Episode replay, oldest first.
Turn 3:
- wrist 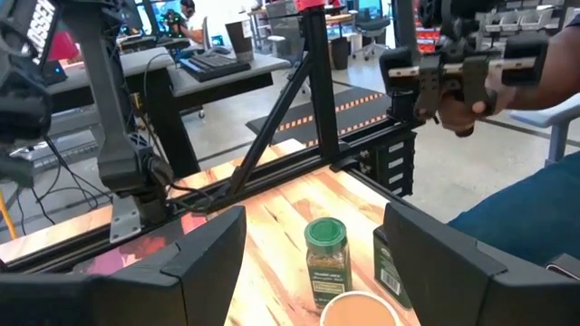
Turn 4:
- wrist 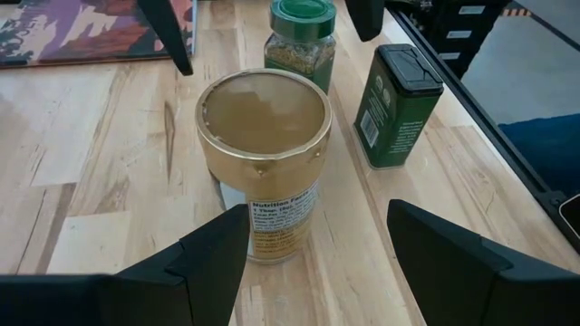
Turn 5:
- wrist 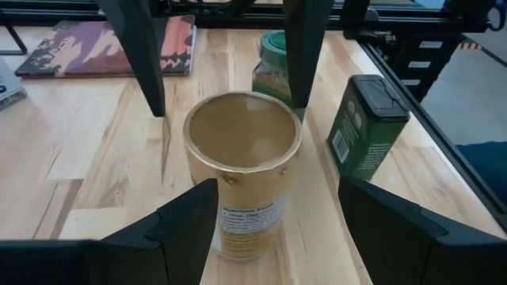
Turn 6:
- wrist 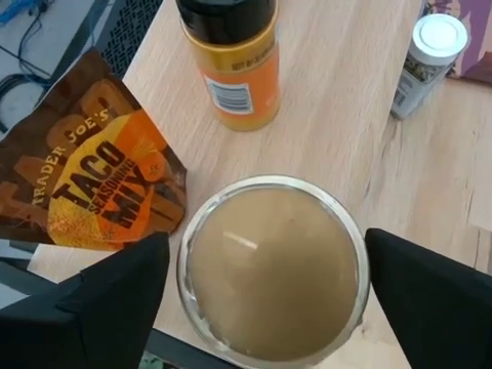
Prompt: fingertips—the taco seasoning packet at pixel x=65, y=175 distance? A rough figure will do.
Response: 9cm

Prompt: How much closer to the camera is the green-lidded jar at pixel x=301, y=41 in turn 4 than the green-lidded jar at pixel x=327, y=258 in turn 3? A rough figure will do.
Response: 11cm

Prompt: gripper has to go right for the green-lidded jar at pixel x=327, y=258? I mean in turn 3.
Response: yes

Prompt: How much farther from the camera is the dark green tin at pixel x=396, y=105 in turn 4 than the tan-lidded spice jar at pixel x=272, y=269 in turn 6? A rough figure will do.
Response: 11cm

